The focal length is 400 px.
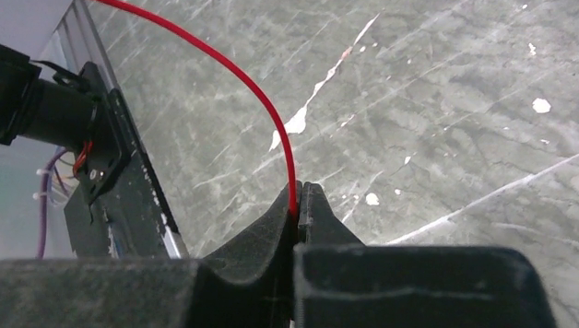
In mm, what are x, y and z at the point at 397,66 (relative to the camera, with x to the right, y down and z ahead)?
(64, -57, 228)

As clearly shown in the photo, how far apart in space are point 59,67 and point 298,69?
330 mm

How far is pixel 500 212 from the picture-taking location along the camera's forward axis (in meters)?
0.174

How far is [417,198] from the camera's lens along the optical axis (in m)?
0.202

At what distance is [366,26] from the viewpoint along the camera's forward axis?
25.1 cm

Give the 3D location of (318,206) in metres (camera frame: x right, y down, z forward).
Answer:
(0.009, 0.012, 0.118)

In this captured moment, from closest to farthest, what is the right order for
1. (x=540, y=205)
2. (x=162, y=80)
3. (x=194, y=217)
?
1. (x=540, y=205)
2. (x=194, y=217)
3. (x=162, y=80)

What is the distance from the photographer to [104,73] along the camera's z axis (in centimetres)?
49.3

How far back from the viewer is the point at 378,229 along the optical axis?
21.2 cm

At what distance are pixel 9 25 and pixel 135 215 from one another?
46.9 centimetres

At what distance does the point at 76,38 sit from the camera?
593mm

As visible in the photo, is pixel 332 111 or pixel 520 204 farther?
pixel 332 111

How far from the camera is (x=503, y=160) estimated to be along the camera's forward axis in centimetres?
17.8

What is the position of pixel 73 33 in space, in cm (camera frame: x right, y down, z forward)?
(-31.9, -19.4, 60.5)

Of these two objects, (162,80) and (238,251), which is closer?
(238,251)

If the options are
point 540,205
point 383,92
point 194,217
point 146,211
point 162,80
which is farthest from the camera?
point 162,80

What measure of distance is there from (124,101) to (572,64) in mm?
414

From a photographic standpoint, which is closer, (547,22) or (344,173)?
(547,22)

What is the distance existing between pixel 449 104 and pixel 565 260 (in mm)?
89

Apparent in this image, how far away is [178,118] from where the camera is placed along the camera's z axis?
0.366 m

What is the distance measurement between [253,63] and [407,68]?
0.447 ft

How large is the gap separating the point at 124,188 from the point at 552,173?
35.2 cm

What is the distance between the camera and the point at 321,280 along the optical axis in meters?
0.033
